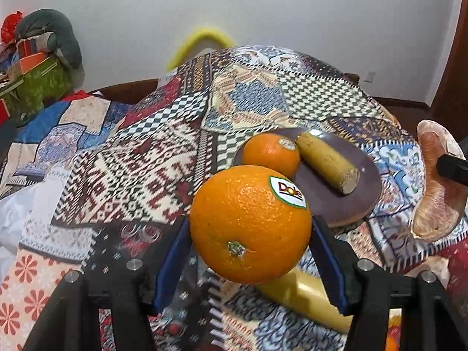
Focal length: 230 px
In camera coordinates, the big orange near (250, 225) has a depth of 8.9 centimetres.
The big orange near (250, 225) is approximately 5.5 centimetres in width.
